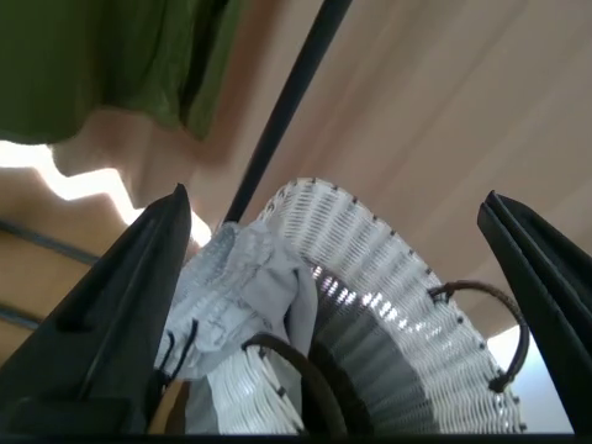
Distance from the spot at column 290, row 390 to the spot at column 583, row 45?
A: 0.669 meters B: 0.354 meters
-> A
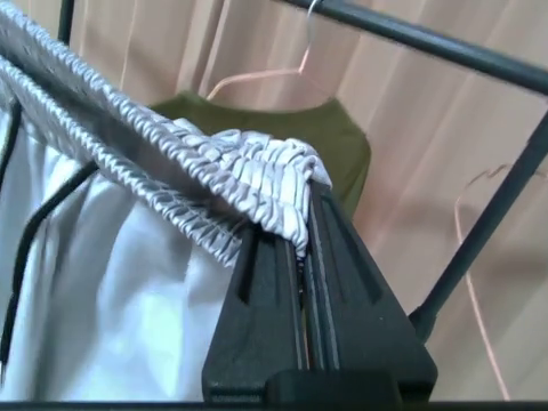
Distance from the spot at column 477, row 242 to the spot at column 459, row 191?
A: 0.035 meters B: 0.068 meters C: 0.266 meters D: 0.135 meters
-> C
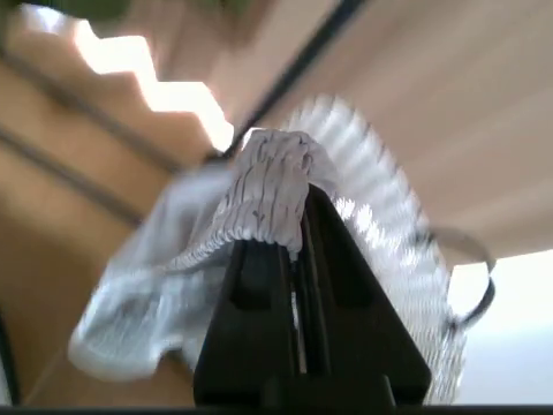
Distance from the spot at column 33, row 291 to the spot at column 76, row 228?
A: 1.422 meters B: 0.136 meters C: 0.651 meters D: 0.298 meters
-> B
